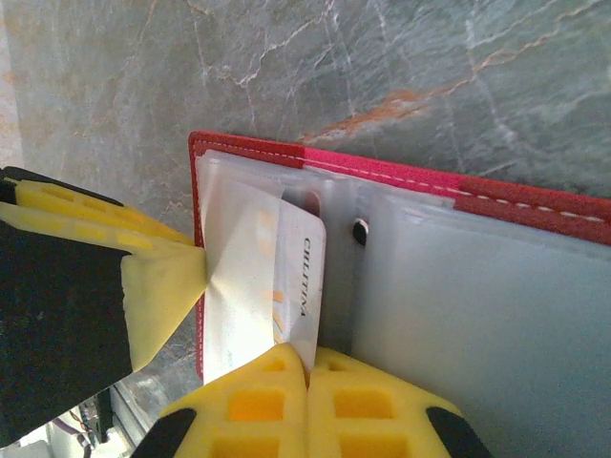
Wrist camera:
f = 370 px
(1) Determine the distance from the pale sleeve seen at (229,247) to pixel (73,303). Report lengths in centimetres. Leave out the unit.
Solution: 4.3
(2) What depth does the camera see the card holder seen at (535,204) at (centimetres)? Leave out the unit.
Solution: 5.9
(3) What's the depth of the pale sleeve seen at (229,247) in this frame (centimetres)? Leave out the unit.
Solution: 11.4
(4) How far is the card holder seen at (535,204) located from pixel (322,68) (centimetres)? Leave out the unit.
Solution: 6.0
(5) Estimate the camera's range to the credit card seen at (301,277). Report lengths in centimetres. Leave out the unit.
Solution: 8.5
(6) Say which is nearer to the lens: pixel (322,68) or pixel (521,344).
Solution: pixel (521,344)
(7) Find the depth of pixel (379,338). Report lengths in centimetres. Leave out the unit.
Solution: 8.1
